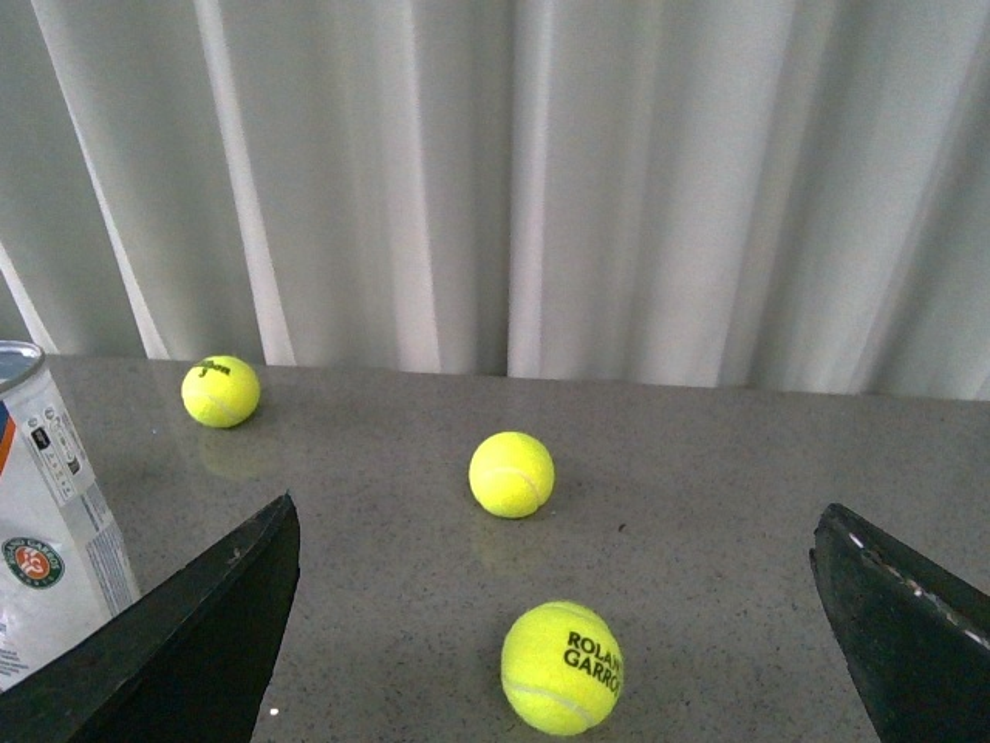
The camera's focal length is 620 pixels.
Prompt: Would you say the ball at <562, 669> is left or right of the gripper?
Response: From the hand's current position, the ball at <562, 669> is to the right.

Prompt: how far ahead of the gripper tips is the can at <48, 513> along its axis
Response: Along where the gripper points, the separation between its tips and the can at <48, 513> is 127 mm.

Prompt: Operator question: is the can at <48, 513> to the gripper's left in this view? Reply YES or NO.
Response: YES

Prompt: How much further along its pointing direction must the tool tip go to reach the level of the ball at <562, 669>?
Response: The along-axis distance from the fingertips to the ball at <562, 669> works out to 125 mm.

